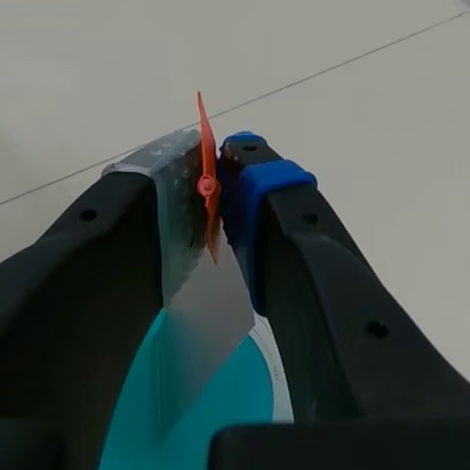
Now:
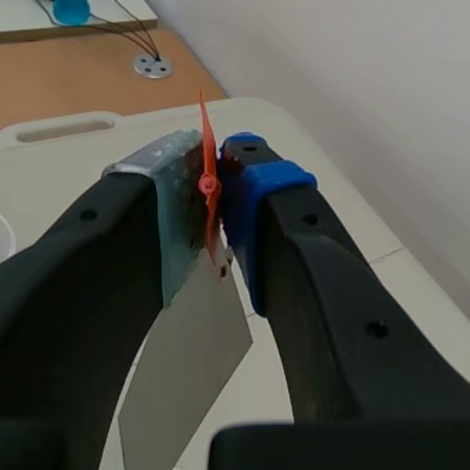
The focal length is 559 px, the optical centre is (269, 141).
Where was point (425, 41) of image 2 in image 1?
out of view
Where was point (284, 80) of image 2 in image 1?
out of view
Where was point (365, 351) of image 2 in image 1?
on the gripper
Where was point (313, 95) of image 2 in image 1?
out of view
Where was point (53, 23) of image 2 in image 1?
out of view
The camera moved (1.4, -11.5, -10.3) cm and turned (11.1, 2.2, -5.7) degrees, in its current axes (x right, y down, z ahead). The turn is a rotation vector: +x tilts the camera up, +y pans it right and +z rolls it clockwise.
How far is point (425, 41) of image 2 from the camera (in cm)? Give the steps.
In image 1: out of view, so can't triangulate
Depth by eye ≈ 69.1 cm
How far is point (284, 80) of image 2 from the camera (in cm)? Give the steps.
In image 1: out of view, so can't triangulate
Depth by eye ≈ 92.1 cm
